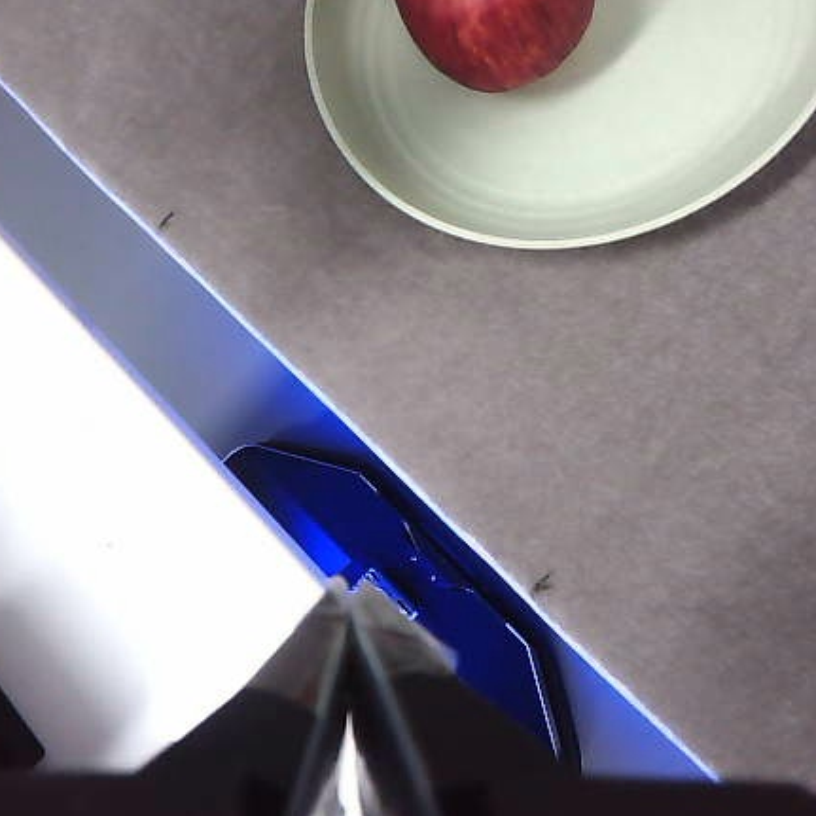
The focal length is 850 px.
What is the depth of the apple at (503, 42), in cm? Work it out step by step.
Real size ≈ 5.9 cm
Edge pixels: (415, 42), (578, 42)
Apparent size = 578 − 415 = 163 px
Depth = focal length × real size / apparent size = 850 × 5.9 / 163 = 30.8 cm
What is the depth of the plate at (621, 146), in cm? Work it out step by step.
Real size ≈ 17.5 cm
Edge pixels: (322, 121), (807, 121)
Apparent size = 807 − 322 = 485 px
Depth = focal length × real size / apparent size = 850 × 17.5 / 485 = 30.7 cm
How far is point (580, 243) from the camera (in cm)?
30.9
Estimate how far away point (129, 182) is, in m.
0.379
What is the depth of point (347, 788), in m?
0.126
